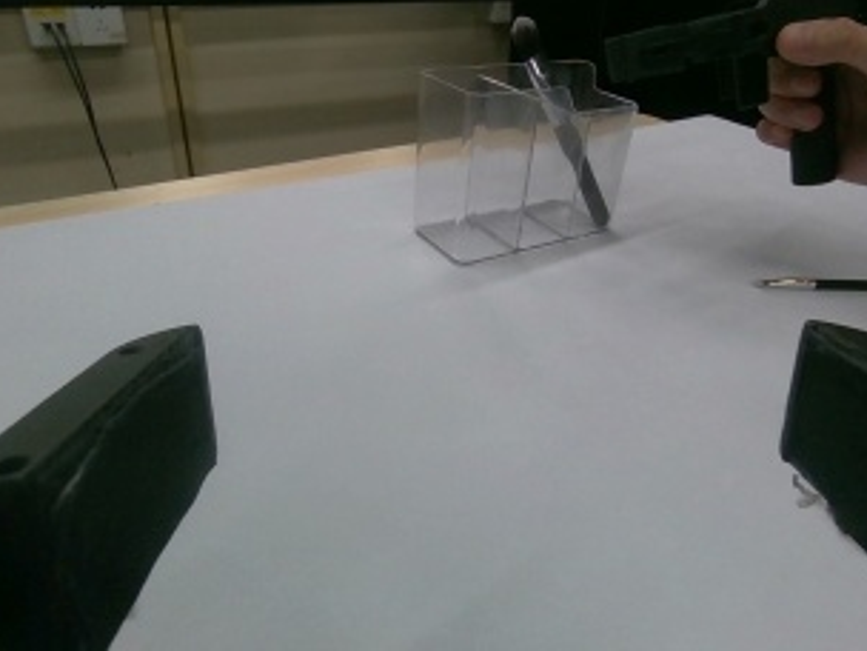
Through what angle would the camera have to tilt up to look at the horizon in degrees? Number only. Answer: 34
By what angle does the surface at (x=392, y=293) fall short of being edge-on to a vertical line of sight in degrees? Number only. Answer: 90
